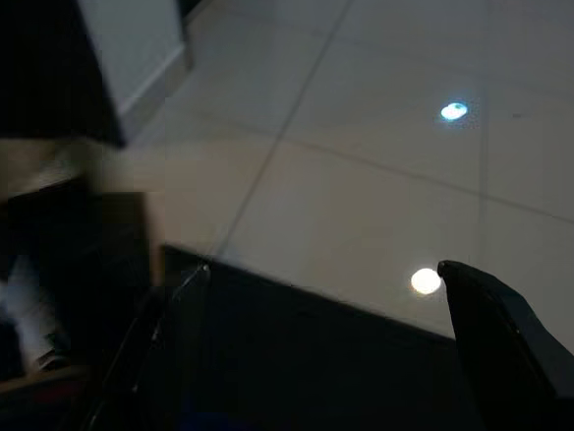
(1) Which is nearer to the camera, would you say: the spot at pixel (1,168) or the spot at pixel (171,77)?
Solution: The spot at pixel (1,168).
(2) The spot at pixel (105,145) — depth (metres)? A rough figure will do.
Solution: 0.91 meters.
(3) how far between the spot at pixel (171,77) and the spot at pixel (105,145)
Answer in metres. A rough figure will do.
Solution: 0.25 meters.
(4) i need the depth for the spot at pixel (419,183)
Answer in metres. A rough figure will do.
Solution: 0.90 meters.
